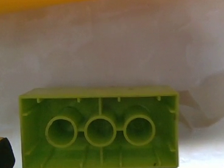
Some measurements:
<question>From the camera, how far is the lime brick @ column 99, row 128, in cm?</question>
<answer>10.7 cm.</answer>
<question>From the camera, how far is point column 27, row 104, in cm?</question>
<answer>10.0 cm.</answer>
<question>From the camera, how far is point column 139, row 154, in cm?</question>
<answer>10.3 cm.</answer>
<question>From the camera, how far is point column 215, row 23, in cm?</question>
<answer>11.2 cm.</answer>
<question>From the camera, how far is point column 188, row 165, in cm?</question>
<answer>12.4 cm.</answer>
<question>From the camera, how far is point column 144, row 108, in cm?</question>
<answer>10.6 cm.</answer>
